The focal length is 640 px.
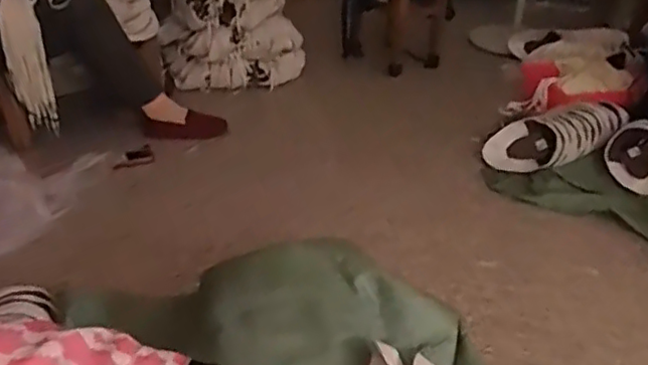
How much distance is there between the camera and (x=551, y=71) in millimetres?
2132

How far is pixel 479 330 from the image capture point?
120.6cm

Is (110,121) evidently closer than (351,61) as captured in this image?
Yes

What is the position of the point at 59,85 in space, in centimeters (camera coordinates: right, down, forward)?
(-71.8, -26.3, 174.7)

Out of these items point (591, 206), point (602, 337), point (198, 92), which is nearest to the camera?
point (602, 337)

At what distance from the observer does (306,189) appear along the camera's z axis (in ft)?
5.488

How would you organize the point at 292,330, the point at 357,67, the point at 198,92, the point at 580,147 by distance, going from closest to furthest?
the point at 292,330 → the point at 580,147 → the point at 198,92 → the point at 357,67

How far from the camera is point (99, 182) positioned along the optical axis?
60.44 inches

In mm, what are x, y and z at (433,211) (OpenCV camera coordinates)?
(271, 73, 1596)

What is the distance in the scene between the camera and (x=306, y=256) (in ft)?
3.174

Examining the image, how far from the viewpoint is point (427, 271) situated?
4.482ft

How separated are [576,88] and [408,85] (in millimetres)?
530

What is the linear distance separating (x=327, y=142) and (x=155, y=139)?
1.633ft

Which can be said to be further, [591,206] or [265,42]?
[265,42]

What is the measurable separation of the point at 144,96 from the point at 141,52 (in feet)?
0.489

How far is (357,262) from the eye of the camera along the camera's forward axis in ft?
3.176

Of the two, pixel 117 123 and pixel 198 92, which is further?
pixel 198 92

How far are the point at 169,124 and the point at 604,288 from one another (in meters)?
1.126

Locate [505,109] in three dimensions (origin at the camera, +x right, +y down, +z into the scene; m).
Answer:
(0.583, -0.236, 2.062)

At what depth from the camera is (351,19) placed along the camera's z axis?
90.51 inches

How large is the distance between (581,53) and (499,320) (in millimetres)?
1228

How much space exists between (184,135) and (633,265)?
3.744ft

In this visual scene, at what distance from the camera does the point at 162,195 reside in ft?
5.244
